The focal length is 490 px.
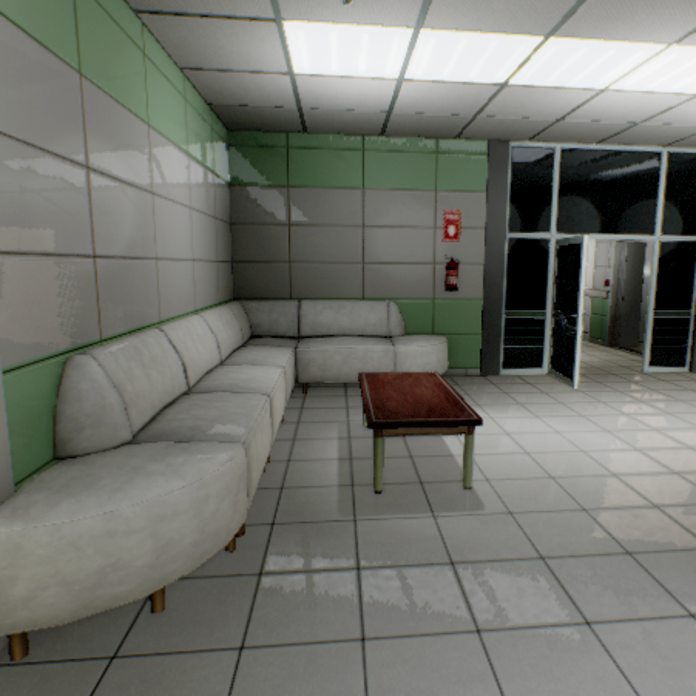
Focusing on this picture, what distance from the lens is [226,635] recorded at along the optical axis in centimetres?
218

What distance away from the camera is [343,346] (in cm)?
610

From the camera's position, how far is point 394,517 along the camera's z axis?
3.11 m

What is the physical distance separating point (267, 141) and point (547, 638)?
6.28 m

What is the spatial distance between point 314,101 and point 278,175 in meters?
1.53

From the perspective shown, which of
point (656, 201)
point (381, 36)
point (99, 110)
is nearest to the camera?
point (99, 110)

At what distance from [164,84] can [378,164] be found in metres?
3.12

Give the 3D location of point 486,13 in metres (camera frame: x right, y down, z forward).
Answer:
(0.96, -2.30, 3.28)

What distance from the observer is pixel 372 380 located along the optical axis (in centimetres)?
454

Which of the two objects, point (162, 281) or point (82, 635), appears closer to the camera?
point (82, 635)

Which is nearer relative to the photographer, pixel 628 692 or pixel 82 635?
pixel 628 692

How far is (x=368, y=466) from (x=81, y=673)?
226cm

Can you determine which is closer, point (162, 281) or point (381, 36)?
point (381, 36)

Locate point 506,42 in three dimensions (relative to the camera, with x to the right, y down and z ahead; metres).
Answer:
(1.24, -2.37, 3.69)

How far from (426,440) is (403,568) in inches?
77.0

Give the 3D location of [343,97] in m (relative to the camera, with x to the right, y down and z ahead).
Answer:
(-0.03, -2.60, 5.11)

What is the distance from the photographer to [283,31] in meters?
3.74

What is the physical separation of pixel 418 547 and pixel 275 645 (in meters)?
0.98

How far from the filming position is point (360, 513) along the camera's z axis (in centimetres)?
319

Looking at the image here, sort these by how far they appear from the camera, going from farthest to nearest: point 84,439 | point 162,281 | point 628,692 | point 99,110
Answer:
point 162,281, point 99,110, point 84,439, point 628,692

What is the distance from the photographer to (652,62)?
3915 millimetres

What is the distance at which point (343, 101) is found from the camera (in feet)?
17.1

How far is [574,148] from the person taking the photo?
665 centimetres
